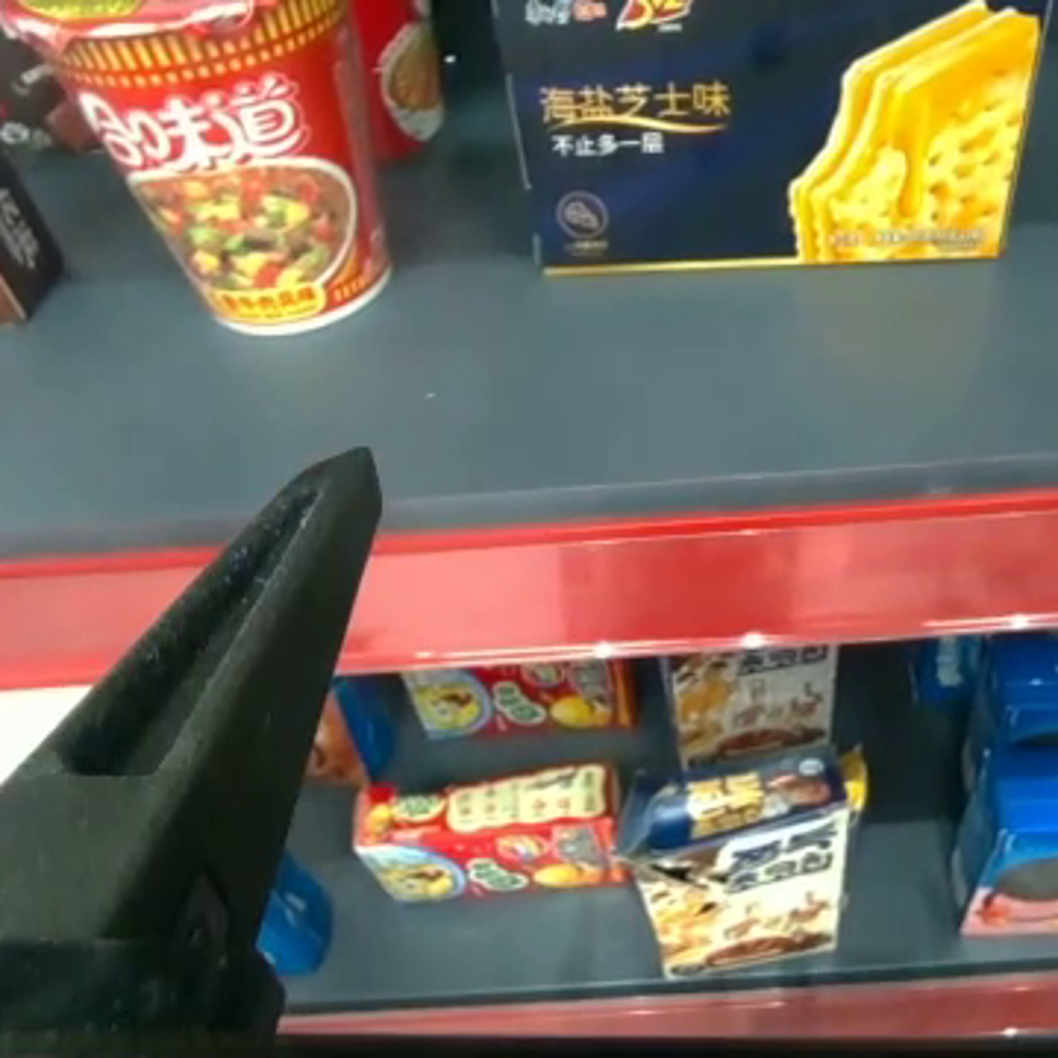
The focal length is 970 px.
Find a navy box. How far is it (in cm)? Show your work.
Location: (771, 133)
Opposite edges: (515, 136), (1027, 136)
Span in pixels = 1027 - 515 = 512 px
True span ~ 16.0 cm
Depth = focal length * true span / span in pixels = 970 * 16.0 / 512 = 30.3 cm
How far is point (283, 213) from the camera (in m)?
0.29
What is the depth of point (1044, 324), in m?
0.31
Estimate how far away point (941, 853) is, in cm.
60.0
